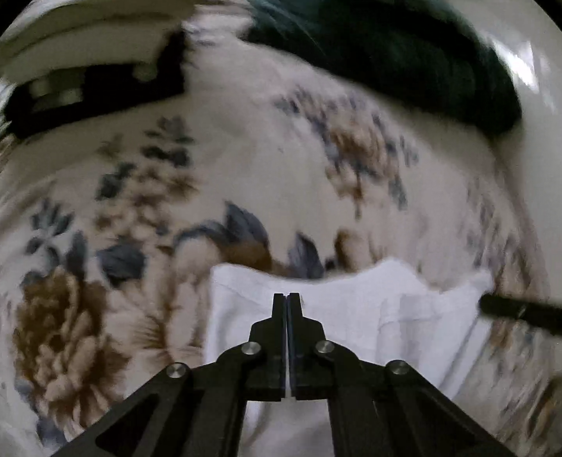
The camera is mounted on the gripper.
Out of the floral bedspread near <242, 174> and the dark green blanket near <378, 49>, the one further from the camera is the dark green blanket.
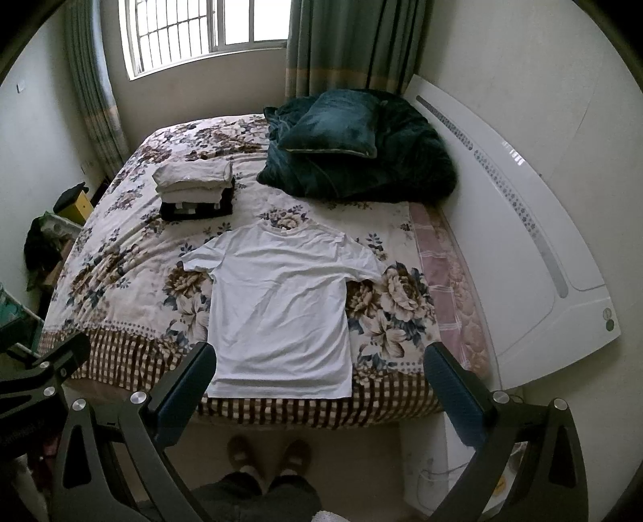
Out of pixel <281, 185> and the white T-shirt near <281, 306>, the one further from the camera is pixel <281, 185>.
